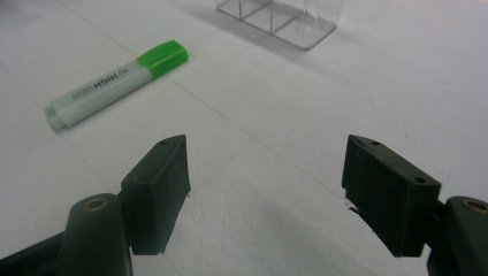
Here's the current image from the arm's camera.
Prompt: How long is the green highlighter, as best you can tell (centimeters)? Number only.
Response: 12.0

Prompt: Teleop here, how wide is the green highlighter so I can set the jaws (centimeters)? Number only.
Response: 2.3

